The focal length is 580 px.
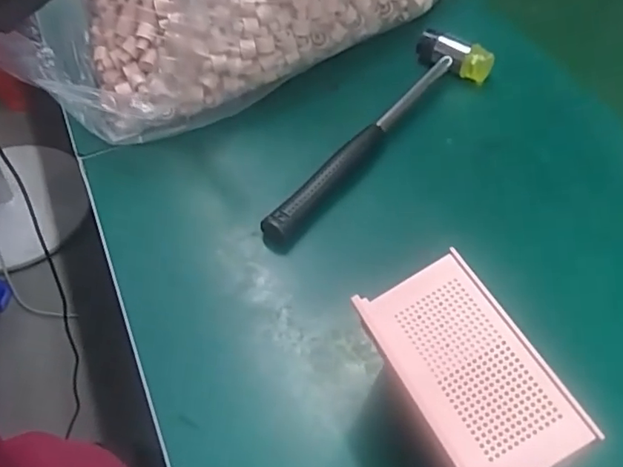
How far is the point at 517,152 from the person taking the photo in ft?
1.546

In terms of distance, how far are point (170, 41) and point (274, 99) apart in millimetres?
105

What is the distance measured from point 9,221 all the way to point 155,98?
1.061 meters

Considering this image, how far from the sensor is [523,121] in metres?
0.477

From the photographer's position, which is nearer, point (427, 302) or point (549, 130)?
point (427, 302)

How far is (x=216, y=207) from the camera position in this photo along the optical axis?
1.628 feet

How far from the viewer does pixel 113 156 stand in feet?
1.571

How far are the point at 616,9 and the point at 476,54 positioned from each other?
428 millimetres

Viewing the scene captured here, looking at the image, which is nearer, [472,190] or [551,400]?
[551,400]

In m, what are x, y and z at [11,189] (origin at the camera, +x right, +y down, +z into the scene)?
(-0.709, -0.104, 1.360)

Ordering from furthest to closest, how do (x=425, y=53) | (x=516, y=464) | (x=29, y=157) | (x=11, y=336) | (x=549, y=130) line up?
(x=29, y=157)
(x=11, y=336)
(x=425, y=53)
(x=549, y=130)
(x=516, y=464)

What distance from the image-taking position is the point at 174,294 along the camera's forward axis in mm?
507

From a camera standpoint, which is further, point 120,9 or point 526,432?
point 120,9

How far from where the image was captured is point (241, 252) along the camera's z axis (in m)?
0.503

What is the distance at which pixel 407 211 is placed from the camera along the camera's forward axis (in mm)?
488

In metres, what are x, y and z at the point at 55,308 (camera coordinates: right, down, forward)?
(-0.544, 0.160, 1.226)

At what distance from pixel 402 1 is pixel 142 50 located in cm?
24.4

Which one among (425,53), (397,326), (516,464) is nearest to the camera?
(516,464)

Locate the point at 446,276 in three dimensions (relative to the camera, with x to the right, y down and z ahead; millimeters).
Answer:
(63, 20, 271)

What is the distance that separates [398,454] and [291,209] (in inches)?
8.94

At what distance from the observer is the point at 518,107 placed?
0.482 m

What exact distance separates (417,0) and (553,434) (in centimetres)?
44.9

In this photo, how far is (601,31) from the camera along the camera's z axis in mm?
838
